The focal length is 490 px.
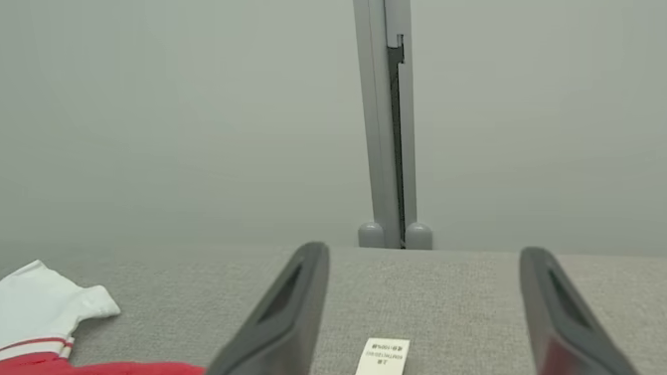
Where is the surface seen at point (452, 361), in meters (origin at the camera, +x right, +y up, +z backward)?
(0.068, -0.101, -0.267)

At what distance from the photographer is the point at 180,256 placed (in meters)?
0.446

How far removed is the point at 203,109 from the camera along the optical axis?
723mm

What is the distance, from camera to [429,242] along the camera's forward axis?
69.9 centimetres

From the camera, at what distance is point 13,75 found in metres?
0.796

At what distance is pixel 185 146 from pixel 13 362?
0.478 meters

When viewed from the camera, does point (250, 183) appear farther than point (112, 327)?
Yes

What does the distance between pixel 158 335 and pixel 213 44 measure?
44.8 cm

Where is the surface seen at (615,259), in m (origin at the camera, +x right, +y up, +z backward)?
(0.240, -0.060, -0.375)

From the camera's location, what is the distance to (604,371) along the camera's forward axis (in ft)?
0.216

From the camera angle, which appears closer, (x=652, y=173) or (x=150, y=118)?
(x=652, y=173)

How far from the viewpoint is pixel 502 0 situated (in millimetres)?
546

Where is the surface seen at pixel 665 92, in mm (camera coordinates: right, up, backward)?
(390, 117, -519)

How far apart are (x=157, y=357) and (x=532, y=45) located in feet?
1.635

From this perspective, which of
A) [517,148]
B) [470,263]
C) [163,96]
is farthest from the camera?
[163,96]

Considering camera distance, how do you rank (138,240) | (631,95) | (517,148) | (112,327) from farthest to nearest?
(138,240)
(517,148)
(631,95)
(112,327)

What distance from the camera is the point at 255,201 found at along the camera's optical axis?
0.760 metres

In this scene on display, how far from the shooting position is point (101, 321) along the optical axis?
14.03 inches

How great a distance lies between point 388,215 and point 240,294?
14.62 inches

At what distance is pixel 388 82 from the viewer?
63.5 cm

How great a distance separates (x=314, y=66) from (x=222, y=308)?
0.384 meters

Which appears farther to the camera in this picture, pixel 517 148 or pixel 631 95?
pixel 517 148

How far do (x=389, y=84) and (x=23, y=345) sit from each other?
46.8cm
